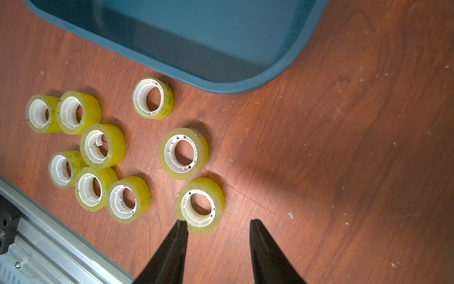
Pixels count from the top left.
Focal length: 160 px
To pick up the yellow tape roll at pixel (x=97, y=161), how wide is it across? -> Maybe 5.0 centimeters.
